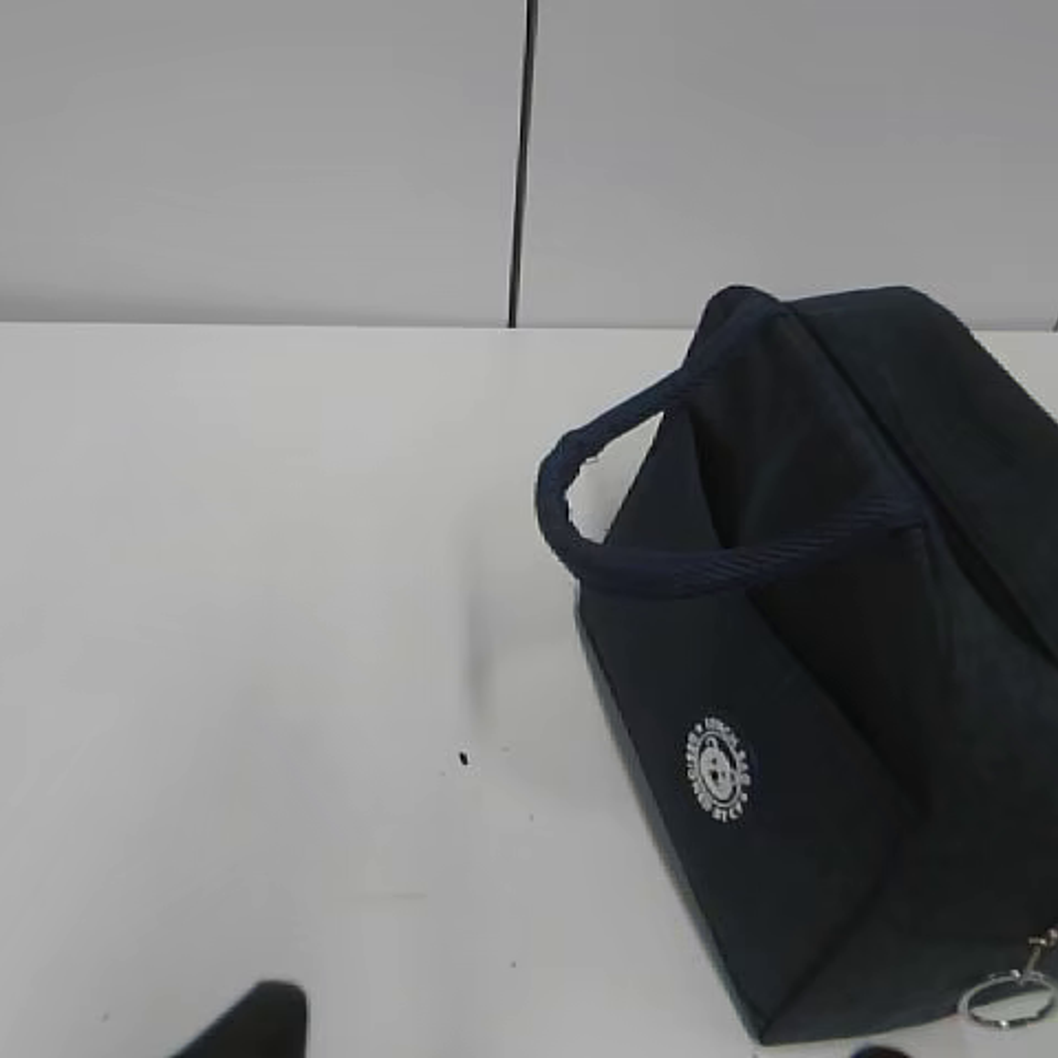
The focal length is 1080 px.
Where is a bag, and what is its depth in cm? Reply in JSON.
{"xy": [887, 662], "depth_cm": 29.6}
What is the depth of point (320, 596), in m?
0.479
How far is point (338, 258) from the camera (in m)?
0.632
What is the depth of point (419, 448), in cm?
55.8
